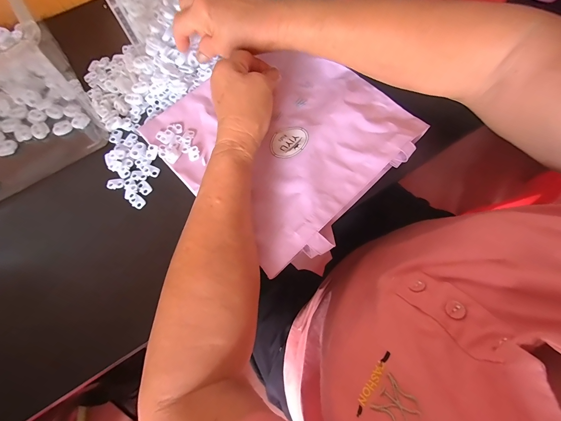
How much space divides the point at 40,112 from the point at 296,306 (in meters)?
0.44

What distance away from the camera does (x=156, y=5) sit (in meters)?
0.37

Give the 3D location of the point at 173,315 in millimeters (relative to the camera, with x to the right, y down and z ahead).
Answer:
(-85, 83, 219)

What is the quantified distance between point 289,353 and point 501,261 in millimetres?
307

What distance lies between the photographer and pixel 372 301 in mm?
253

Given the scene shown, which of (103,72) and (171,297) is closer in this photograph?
(171,297)

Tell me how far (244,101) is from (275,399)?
1.453ft

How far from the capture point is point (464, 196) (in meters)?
1.23

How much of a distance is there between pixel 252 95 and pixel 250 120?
2.6cm

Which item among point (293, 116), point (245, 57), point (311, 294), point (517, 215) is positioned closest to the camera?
point (517, 215)

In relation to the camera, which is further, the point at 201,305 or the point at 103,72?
the point at 103,72

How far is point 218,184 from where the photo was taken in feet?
0.83

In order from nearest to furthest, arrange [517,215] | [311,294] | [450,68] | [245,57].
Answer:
[517,215] < [450,68] < [245,57] < [311,294]

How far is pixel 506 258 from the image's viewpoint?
0.660 feet

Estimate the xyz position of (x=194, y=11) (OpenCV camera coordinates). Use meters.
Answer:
(-0.091, -0.209, 0.290)

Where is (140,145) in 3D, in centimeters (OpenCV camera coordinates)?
(-17.2, -8.0, 34.0)

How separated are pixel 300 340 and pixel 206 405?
0.23 meters

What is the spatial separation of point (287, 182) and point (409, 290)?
159mm

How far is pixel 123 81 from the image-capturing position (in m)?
0.36

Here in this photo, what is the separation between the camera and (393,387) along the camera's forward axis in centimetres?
18.1

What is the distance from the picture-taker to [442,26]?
247 millimetres

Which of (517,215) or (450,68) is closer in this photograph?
(517,215)

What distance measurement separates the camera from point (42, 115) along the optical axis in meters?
0.35
